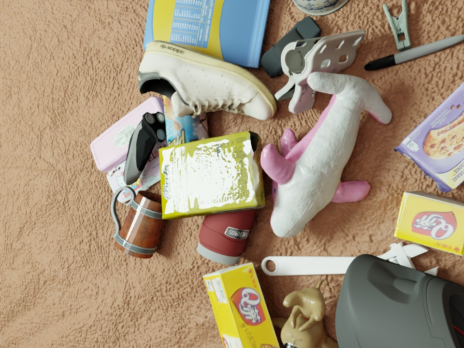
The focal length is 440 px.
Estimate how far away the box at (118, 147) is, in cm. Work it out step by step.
Edge pixels: (92, 156), (163, 105)
Physical size ≈ 17.5 cm
Size in pixels = √((163 − 92)² + (156 − 105)²) = 87 px
Distance = focal length × physical size ÷ size in pixels = 440 × 17.5 ÷ 87 = 88.5 cm
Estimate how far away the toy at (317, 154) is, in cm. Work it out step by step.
Edge pixels: (341, 74), (290, 237)
Physical size ≈ 26.3 cm
Size in pixels = √((341 − 290)² + (237 − 74)²) = 171 px
Distance = focal length × physical size ÷ size in pixels = 440 × 26.3 ÷ 171 = 67.7 cm
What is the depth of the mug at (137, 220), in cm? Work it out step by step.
Edge pixels: (140, 190), (140, 258)
Physical size ≈ 13.0 cm
Size in pixels = 258 − 190 = 68 px
Distance = focal length × physical size ÷ size in pixels = 440 × 13.0 ÷ 68 = 84.1 cm
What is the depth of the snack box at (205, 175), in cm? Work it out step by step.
Edge pixels: (160, 181), (261, 169)
Physical size ≈ 16.2 cm
Size in pixels = √((261 − 160)² + (181 − 169)²) = 102 px
Distance = focal length × physical size ÷ size in pixels = 440 × 16.2 ÷ 102 = 69.9 cm
